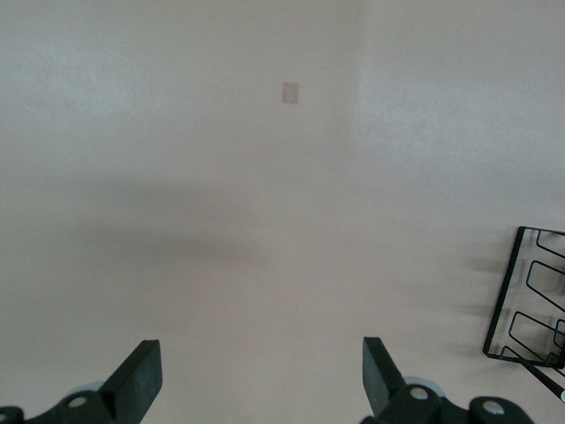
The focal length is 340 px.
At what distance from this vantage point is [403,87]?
50.1 cm

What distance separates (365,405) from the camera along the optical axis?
0.603m

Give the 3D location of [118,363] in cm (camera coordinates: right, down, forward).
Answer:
(-29.4, 26.0, 59.8)

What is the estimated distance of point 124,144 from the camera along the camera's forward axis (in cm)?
52.6

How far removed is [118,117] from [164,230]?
0.607ft

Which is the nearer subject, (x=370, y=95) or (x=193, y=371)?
(x=370, y=95)

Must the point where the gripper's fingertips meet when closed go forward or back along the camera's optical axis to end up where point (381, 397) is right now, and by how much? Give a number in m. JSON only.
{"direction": "back", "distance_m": 0.045}

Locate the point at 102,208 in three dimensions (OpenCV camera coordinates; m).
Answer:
(-0.293, -0.011, 0.546)

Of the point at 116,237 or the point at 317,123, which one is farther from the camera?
the point at 116,237

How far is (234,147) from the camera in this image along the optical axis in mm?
523

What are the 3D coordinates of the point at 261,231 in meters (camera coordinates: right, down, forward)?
(-0.038, 0.025, 0.547)

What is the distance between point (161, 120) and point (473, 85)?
467 mm

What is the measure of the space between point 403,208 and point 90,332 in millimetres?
568

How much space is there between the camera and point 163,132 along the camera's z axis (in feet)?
1.711

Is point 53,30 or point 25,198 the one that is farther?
point 25,198

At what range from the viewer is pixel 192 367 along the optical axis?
1.955 ft

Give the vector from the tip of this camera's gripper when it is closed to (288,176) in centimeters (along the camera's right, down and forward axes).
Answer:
(1.5, -12.3, 36.6)

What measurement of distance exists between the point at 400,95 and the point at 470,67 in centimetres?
10.8

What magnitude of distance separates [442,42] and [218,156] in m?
0.368

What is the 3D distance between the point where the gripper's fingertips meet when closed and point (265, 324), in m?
0.431

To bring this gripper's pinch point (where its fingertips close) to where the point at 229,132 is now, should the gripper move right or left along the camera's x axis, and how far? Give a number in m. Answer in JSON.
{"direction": "left", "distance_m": 0.074}

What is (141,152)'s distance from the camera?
52.8 cm

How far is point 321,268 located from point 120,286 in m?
0.338

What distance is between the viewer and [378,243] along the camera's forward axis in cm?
54.7

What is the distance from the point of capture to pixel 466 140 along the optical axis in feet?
1.685
